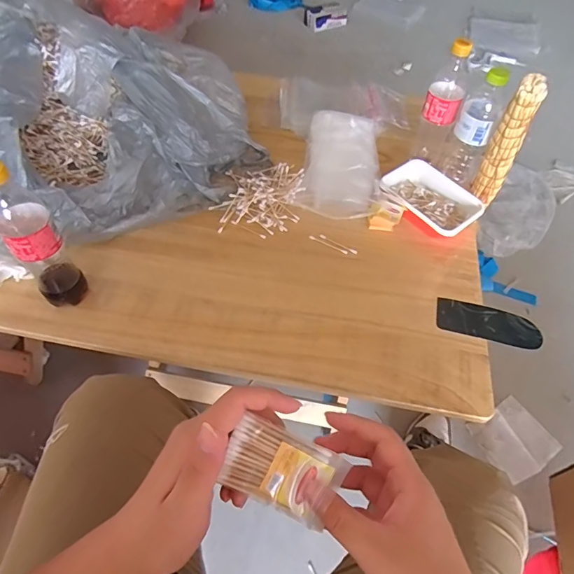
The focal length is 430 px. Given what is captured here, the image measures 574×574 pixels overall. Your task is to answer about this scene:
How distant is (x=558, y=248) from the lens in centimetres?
154.0

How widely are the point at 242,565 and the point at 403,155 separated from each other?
97.1 cm

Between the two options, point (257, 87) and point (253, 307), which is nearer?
point (253, 307)

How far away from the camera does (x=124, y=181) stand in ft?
2.372

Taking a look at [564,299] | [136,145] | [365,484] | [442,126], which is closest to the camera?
[365,484]

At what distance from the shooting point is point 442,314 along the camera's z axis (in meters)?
0.689

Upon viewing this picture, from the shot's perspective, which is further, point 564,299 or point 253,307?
point 564,299

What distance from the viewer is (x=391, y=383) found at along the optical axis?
2.016 feet

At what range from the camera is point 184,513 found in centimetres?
26.8

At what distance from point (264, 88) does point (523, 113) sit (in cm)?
64.7

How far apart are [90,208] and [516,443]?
3.645 ft

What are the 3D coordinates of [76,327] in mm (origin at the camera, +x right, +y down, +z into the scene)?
(-323, 62, 664)

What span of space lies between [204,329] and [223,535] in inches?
24.40

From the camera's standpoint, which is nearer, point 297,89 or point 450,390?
point 450,390

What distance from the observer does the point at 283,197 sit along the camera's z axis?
0.804 meters

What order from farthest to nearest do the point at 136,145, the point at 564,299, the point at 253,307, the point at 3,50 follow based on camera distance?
the point at 564,299 → the point at 3,50 → the point at 136,145 → the point at 253,307

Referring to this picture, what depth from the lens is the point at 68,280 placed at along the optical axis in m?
0.654

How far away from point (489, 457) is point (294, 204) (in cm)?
80.9

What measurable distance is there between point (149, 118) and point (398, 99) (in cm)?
62.1

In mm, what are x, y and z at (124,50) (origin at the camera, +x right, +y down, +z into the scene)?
(-329, -482, 879)

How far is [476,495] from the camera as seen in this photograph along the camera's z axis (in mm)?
504

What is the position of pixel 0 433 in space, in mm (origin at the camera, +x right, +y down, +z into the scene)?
(-883, 452, 1333)

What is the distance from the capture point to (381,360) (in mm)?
635
